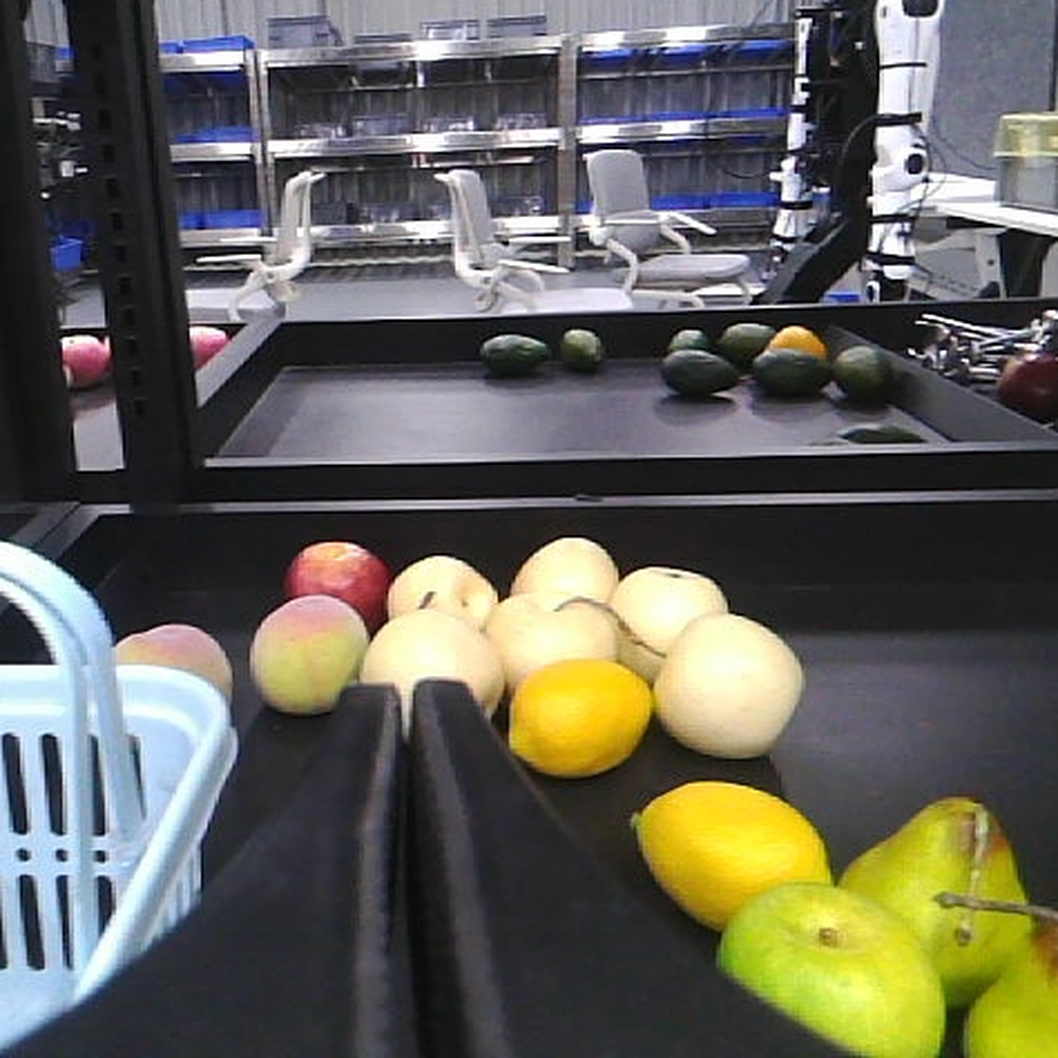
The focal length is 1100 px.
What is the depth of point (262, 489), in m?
0.97
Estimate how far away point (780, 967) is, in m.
0.40
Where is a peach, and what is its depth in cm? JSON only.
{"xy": [309, 643], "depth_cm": 68.7}
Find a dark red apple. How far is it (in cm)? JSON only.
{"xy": [1039, 382], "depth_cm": 119.0}
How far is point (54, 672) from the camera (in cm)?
44.5
